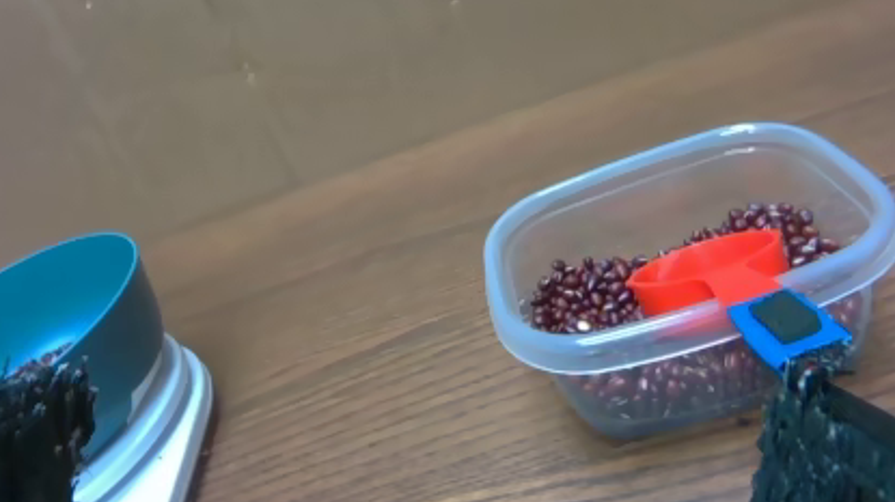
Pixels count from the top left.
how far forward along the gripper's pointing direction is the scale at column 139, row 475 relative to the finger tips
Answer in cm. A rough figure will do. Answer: ~17 cm.
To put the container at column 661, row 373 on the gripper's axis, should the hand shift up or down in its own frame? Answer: Down.
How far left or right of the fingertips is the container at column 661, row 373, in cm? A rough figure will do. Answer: 8 cm right.
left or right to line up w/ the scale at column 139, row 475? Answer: Left.
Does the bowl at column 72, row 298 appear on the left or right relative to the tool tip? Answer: Left.
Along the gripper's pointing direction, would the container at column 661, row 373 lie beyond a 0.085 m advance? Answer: Yes.
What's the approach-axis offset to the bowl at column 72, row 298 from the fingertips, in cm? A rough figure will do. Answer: ~29 cm.
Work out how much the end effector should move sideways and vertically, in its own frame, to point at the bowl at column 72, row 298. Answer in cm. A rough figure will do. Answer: 23 cm left; 20 cm down.
